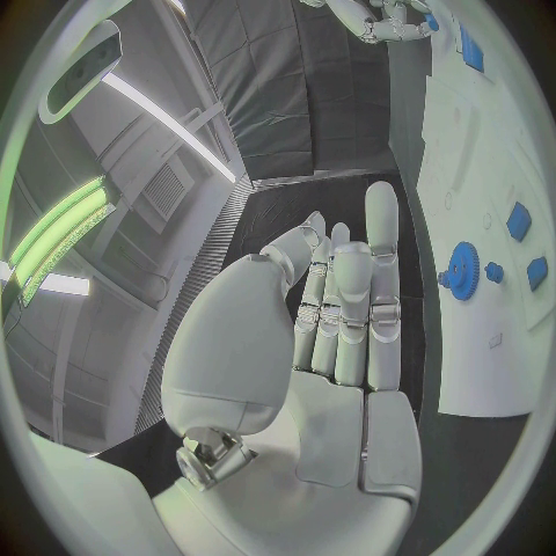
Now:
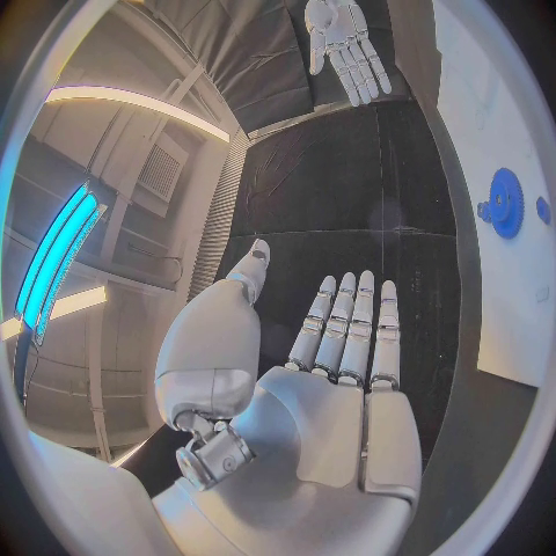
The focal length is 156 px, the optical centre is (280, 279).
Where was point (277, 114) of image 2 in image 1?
[281, 169]
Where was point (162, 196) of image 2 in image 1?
[162, 213]
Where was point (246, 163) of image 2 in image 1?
[246, 207]
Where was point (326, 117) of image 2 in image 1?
[323, 182]
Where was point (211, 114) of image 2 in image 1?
[222, 151]
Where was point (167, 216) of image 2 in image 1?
[163, 234]
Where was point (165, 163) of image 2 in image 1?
[171, 183]
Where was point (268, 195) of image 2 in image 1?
[261, 242]
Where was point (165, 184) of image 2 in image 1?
[167, 203]
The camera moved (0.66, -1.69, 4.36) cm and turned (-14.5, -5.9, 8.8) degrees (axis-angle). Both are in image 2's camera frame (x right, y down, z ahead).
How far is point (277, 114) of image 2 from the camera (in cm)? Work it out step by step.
Same point in image 1: (281, 169)
Lens distortion: too large to triangulate
Estimated depth ≈ 102.8 cm
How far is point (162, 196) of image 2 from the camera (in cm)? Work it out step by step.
Same point in image 1: (162, 213)
Lens distortion: too large to triangulate
Estimated depth ≈ 141.5 cm
